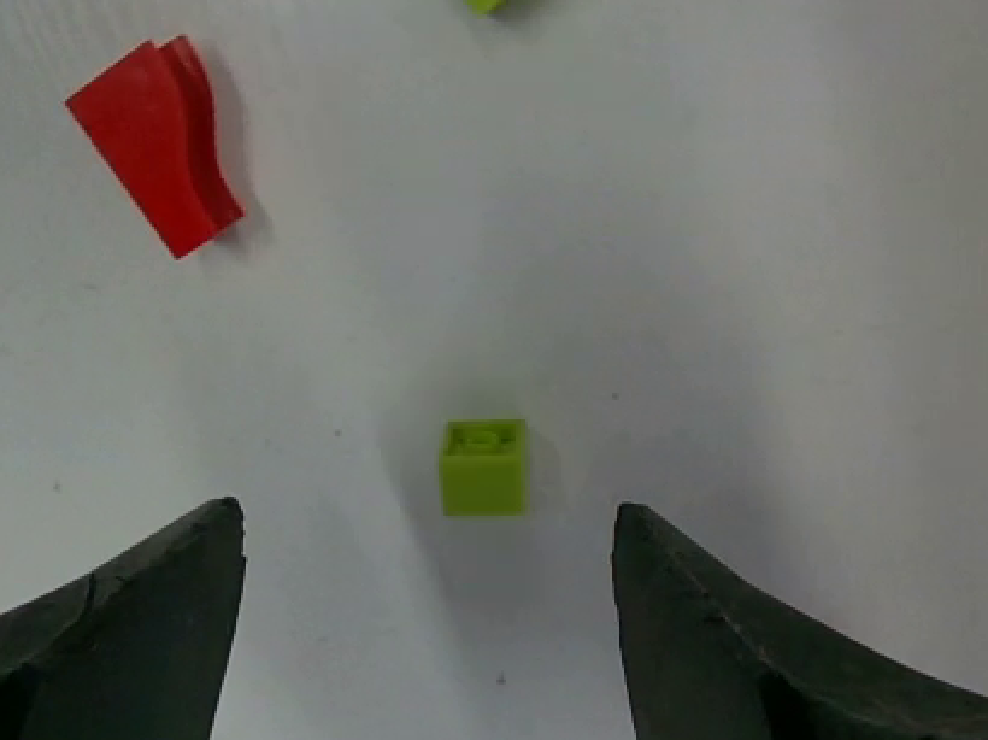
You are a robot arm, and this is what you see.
With col = 1 - int(2 * x / width), which index would the red lego seen at (x=145, y=114) get, column 0 or column 1?
Answer:
column 1
After exchanging the two side halves of this picture, would the right half contain the red lego seen at (x=145, y=114)?
Answer:
yes
